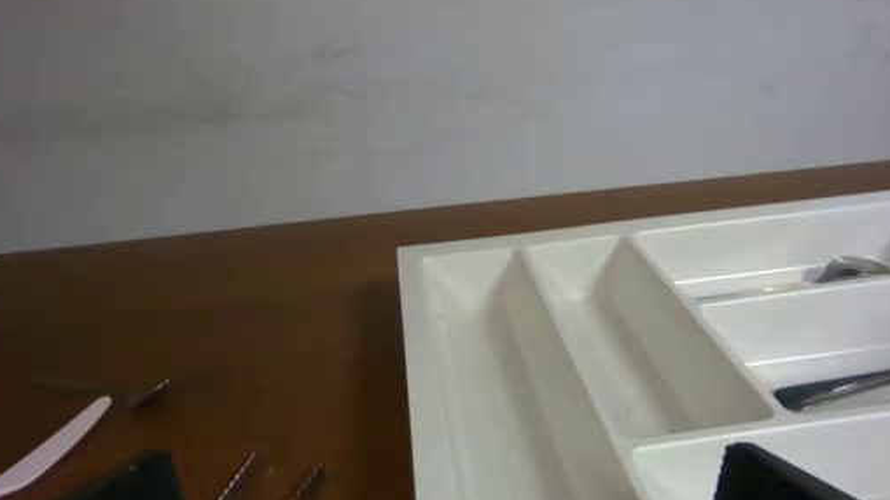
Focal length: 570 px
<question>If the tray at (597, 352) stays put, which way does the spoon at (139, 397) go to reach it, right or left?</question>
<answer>right</answer>
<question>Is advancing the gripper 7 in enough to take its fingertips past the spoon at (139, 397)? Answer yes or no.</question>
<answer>No</answer>
